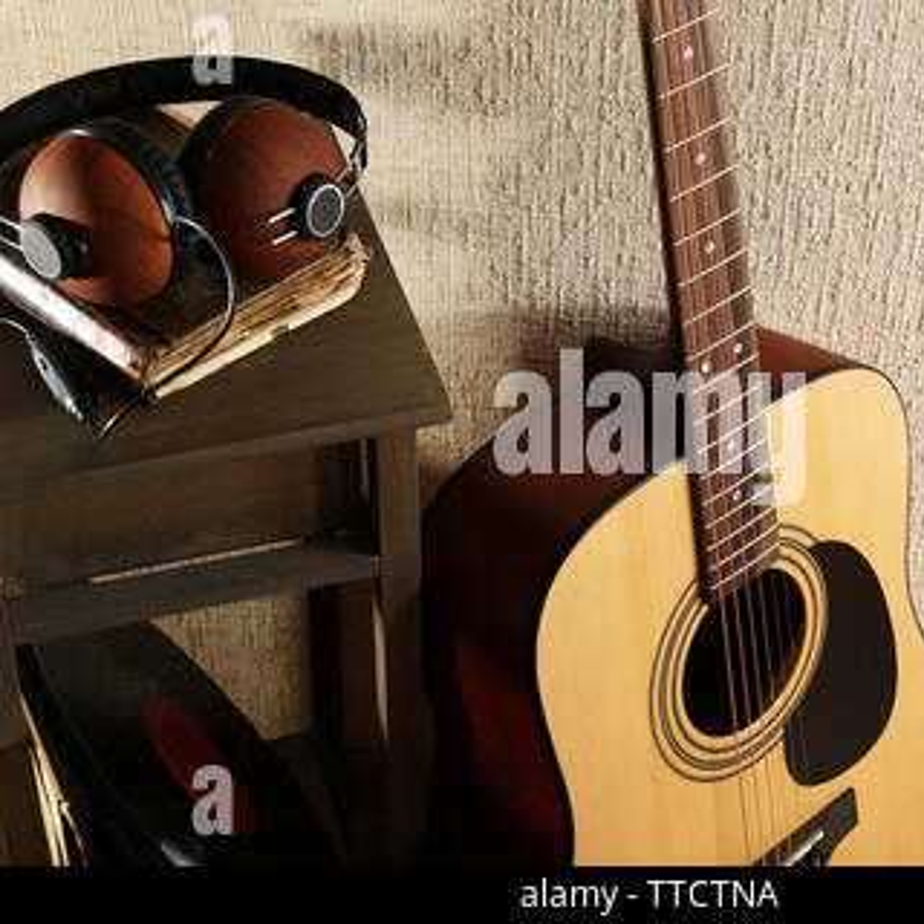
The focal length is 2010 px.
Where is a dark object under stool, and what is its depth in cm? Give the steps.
Pixel: (157, 757)
Opposite edges: (21, 651), (333, 861)
Apparent size = sqrt((333 - 21)^2 + (861 - 651)^2) = 376 px
True size ≈ 27.6 cm
Depth = focal length * true size / apparent size = 2010 * 27.6 / 376 = 147.5 cm
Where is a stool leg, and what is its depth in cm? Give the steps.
Pixel: (402, 639)
Opposite edges: (394, 437), (408, 856)
Apparent size = sqrt((408 - 394)^2 + (856 - 437)^2) = 419 px
True size ≈ 29.6 cm
Depth = focal length * true size / apparent size = 2010 * 29.6 / 419 = 142.0 cm
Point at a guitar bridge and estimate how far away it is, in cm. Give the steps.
Pixel: (815, 835)
Opposite edges: (757, 864), (856, 807)
Apparent size = sqrt((856 - 757)^2 + (864 - 807)^2) = 114 px
True size ≈ 9.0 cm
Depth = focal length * true size / apparent size = 2010 * 9.0 / 114 = 158.7 cm
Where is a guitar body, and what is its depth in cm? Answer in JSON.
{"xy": [639, 656], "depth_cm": 143.9}
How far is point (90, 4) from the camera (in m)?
1.43
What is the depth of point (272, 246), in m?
1.28
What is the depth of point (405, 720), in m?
1.46
